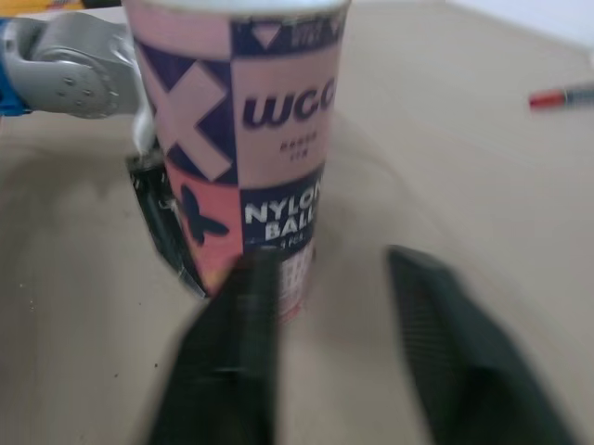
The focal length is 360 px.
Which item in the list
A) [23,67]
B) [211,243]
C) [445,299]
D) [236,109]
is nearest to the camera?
[445,299]

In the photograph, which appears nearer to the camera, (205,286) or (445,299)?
(445,299)

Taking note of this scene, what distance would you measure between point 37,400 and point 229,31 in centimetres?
18.5

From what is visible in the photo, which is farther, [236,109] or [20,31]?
[20,31]

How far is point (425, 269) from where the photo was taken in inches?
3.13

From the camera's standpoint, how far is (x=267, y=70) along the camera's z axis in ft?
0.313

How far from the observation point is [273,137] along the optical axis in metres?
0.111

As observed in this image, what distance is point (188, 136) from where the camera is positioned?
0.363 ft

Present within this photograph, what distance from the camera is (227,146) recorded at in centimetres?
11.0

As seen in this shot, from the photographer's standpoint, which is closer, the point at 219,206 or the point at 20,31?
the point at 219,206

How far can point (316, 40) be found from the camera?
9.9 cm

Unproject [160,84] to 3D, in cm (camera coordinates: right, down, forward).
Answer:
(-4.0, -4.0, 10.3)

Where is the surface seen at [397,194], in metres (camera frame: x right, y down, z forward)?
(0.075, -0.022, 0.276)

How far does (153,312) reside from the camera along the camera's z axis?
0.201 meters

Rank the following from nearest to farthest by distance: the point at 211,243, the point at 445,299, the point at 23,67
the point at 445,299 < the point at 211,243 < the point at 23,67

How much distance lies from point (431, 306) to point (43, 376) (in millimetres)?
192

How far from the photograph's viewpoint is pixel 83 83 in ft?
0.761

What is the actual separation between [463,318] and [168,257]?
5.79 inches

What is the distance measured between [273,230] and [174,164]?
0.043 metres

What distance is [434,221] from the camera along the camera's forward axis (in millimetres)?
256

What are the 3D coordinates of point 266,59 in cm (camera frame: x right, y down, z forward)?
(-0.8, -4.2, 9.3)

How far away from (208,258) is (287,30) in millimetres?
95

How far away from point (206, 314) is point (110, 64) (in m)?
0.223
